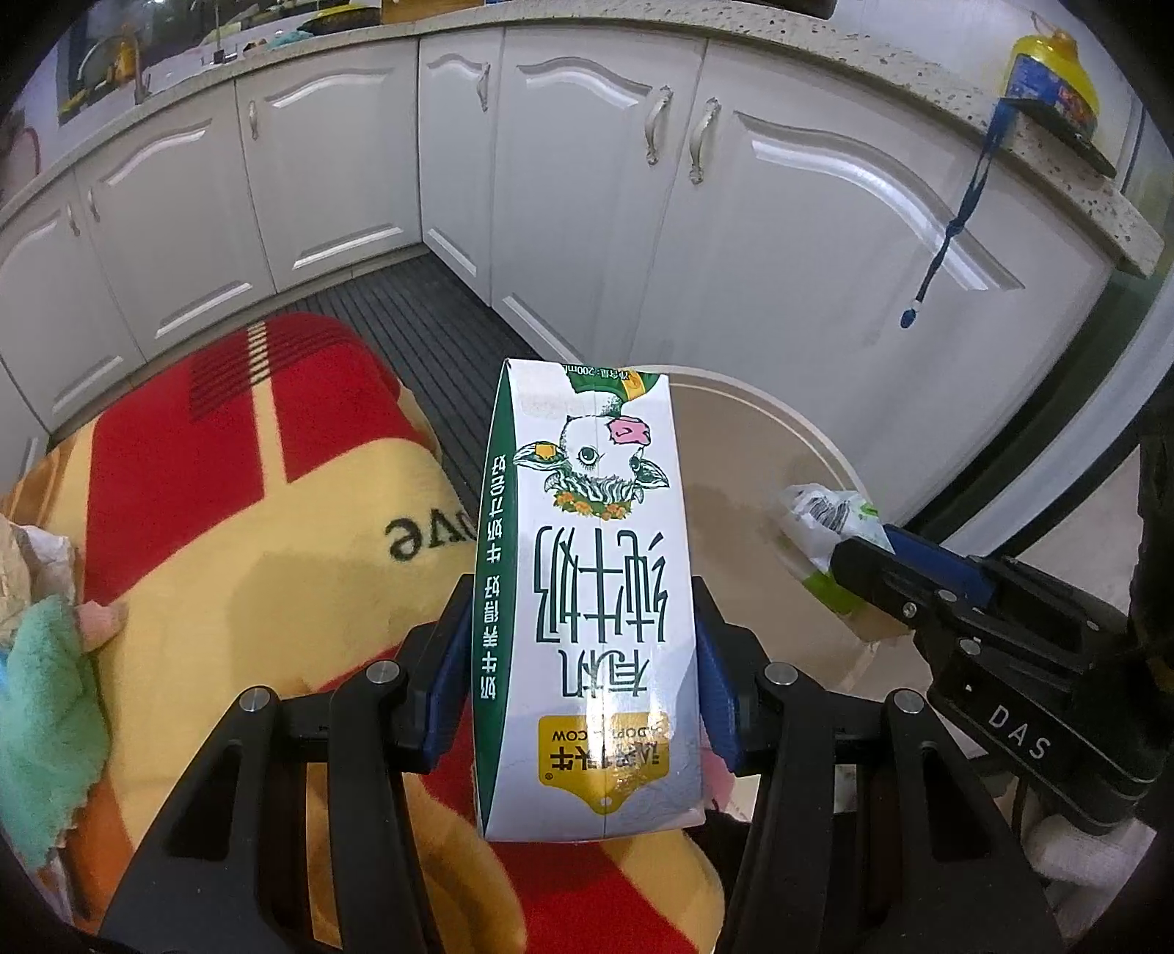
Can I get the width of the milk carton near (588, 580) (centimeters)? 4.7
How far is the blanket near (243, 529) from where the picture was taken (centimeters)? 14.3
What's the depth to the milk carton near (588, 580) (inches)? 3.7
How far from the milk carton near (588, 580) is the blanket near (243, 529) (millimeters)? 146
